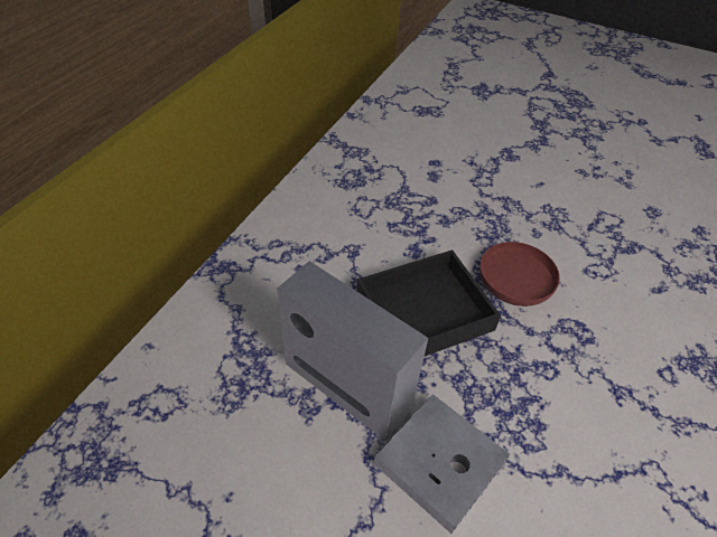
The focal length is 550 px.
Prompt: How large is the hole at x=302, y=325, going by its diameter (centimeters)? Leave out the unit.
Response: 4

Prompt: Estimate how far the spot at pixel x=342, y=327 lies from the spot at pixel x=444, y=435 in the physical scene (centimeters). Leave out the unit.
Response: 21

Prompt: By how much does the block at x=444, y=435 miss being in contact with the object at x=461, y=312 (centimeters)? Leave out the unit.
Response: 7

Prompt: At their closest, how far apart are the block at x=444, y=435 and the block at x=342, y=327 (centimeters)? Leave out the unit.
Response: 1

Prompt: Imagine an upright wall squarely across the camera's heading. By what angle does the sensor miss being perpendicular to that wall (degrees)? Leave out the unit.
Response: 41

